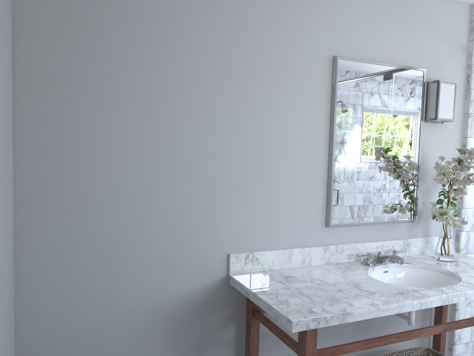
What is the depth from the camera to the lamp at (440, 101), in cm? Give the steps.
Opposite edges: (441, 80), (441, 122)
Real size parallel to the image plane ≈ 27.2 cm
Apparent size = 122 − 80 = 42 px
Focal length ≈ 410 px
Depth = focal length × real size / apparent size = 410 × 27.2 / 42 = 265.5 cm
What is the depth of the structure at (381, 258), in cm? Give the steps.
Opposite edges: (358, 254), (401, 252)
Real size parallel to the image plane ≈ 26.0 cm
Apparent size = √((401 − 358)² + (254 − 252)²) = 43 px
Depth = focal length × real size / apparent size = 410 × 26.0 / 43 = 247.9 cm
